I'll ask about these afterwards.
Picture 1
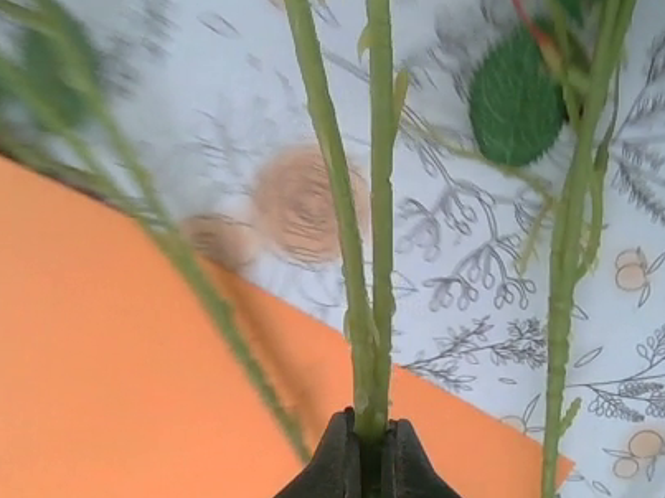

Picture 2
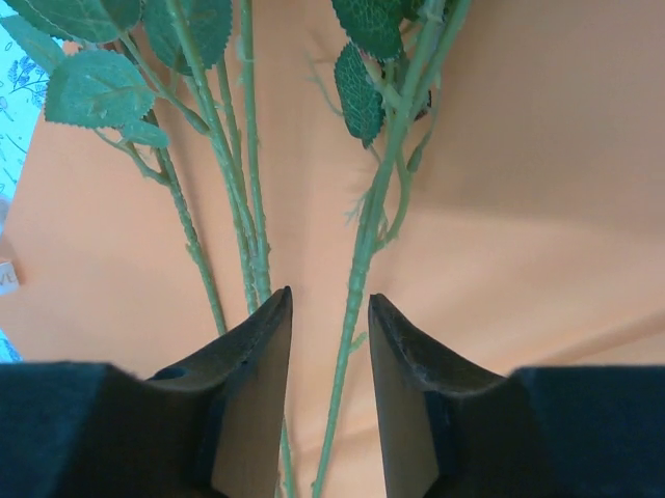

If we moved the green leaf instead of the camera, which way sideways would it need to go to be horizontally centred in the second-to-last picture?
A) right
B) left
B

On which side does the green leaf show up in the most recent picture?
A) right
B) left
B

